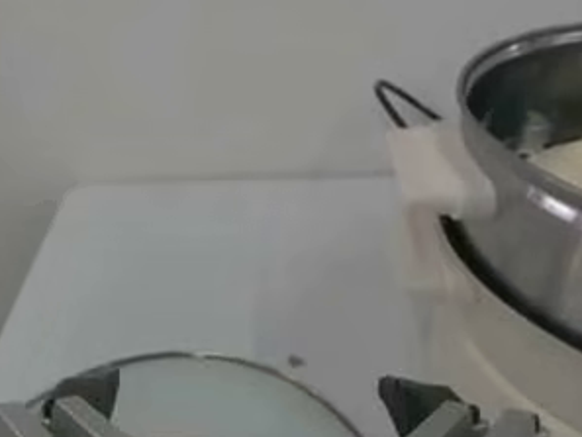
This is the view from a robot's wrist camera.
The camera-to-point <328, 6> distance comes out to 25 in.
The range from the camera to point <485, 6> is 25 in.
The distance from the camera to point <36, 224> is 29 in.
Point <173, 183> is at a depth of 28 in.
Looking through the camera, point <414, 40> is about 26 in away.
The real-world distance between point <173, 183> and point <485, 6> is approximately 14 in.
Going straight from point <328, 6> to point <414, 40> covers 4 in.
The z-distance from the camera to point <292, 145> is 28 in.
